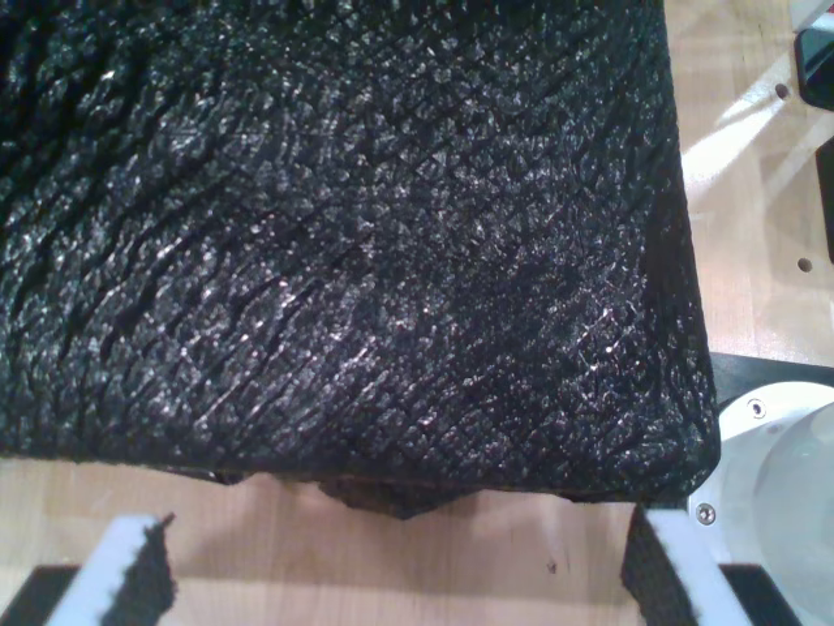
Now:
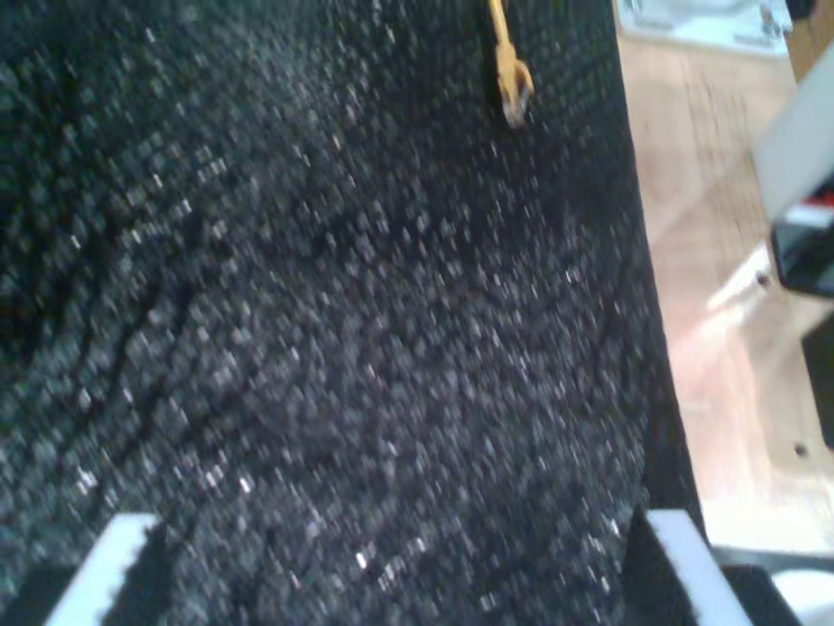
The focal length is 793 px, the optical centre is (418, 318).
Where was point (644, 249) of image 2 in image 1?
[662, 34]
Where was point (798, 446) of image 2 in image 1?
[802, 262]
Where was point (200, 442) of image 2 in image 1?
[158, 211]
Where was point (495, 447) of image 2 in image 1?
[486, 230]
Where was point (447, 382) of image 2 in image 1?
[435, 162]
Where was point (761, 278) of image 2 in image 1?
[780, 88]
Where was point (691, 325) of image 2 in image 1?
[701, 133]
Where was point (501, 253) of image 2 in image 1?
[499, 25]
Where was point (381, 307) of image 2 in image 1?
[362, 77]
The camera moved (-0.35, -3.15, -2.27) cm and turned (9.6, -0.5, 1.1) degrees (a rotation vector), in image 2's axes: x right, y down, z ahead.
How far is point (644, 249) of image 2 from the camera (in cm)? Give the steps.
Same point in image 1: (662, 34)
Lens distortion: small
With the camera's turn undone = (662, 34) rotated by (-9.6, 0.5, -1.1) degrees = (655, 172)
Shift in y = 172 − 249 = -77 px
Pixels from centre = 172 − 318 = -146 px
Depth = (focal length × move down − pixels from centre × move ahead) / shift = (793 × (-3.15) − (-146) × (-2.27)) / (-77) = (-2497.95 − 331.42) / (-77) = -2829.37 / (-77) = 36.7 cm
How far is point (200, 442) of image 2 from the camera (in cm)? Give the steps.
Same point in image 1: (158, 211)
Lens distortion: small
With the camera's turn undone = (158, 211) rotated by (-9.6, 0.5, -1.1) degrees = (167, 350)
Shift in y = 350 − 442 = -92 px
Pixels from centre = 350 − 318 = 32 px
Depth = (focal length × move down − pixels from centre × move ahead) / shift = (793 × (-3.15) − 32 × (-2.27)) / (-92) = (-2497.95 − (-72.64)) / (-92) = -2425.31 / (-92) = 26.4 cm
